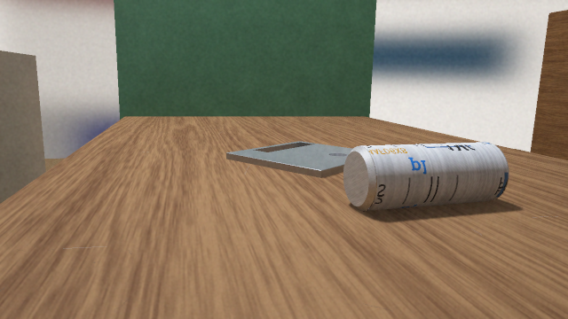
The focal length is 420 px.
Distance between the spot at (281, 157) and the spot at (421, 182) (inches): 9 inches
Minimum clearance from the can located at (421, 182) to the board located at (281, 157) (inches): 3 inches
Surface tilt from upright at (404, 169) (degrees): 26°
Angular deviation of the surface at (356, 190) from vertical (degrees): 0°
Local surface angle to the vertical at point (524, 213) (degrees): 90°
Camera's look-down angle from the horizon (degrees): 11°
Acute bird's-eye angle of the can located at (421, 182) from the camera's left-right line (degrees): 17°
